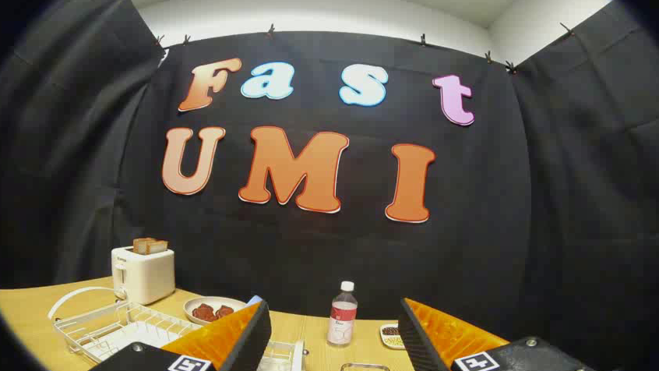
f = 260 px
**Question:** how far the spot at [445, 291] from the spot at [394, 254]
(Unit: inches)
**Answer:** Somewhere around 9.5 inches.

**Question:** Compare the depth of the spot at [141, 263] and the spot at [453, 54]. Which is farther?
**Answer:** The spot at [453, 54], I'd say.

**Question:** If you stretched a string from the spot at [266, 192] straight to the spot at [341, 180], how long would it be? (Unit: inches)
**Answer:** I get 9.7 inches.

